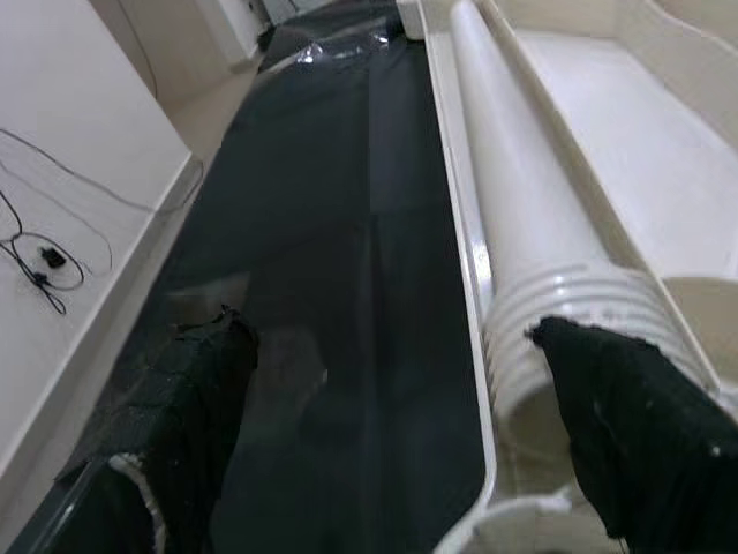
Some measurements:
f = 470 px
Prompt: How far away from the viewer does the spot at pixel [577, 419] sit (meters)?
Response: 0.087 metres.

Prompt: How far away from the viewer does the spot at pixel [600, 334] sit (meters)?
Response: 0.082 metres.

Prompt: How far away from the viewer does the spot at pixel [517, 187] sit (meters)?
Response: 0.165 metres.

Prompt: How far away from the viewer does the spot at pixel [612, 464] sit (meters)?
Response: 0.075 metres.

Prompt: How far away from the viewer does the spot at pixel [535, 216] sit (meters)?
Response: 0.151 metres.

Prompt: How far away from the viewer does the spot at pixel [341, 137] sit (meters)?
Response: 0.362 metres.

